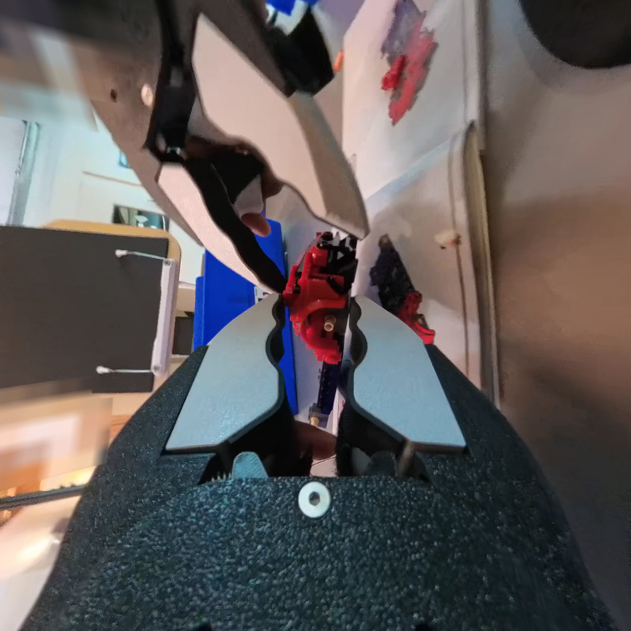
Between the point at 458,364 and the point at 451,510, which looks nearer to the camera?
the point at 451,510

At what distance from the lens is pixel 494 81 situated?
0.121 meters

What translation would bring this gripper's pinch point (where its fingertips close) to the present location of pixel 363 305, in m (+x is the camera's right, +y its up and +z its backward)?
(0.022, -0.004, 0.029)

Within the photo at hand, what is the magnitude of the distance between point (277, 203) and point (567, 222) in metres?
0.405

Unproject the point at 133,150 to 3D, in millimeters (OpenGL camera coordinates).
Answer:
(-92, 84, -135)

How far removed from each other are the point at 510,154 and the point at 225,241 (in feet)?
0.443

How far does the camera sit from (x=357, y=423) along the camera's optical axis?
2.80 inches

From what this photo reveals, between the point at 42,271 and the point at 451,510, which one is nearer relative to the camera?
the point at 451,510

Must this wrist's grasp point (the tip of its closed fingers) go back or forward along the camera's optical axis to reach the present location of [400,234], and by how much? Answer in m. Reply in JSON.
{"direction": "forward", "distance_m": 0.020}

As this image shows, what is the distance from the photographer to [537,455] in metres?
0.097

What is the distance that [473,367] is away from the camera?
11.9cm

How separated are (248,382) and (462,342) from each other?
100 millimetres

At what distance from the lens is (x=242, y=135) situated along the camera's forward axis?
4.11 inches

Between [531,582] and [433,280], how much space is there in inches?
4.76

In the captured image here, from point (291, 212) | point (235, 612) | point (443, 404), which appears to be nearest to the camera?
point (235, 612)

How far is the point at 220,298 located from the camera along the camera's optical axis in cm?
29.4

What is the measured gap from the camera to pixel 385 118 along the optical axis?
190 mm

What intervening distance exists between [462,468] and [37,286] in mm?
645

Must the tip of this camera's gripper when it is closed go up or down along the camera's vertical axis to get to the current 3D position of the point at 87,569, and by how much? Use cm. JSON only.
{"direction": "down", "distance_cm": 5.2}

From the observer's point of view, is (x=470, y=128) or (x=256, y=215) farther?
(x=256, y=215)

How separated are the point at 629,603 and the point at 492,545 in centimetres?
8.1

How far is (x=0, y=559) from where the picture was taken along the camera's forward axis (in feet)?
10.885

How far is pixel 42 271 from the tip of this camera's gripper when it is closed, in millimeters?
568

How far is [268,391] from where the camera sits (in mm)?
76

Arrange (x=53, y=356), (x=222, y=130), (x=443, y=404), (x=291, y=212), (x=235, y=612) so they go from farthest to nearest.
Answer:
(x=53, y=356), (x=291, y=212), (x=222, y=130), (x=443, y=404), (x=235, y=612)

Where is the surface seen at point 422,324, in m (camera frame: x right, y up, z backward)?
(0.058, -0.005, -0.144)

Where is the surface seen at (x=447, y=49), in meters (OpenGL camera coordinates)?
(0.072, 0.145, -0.144)
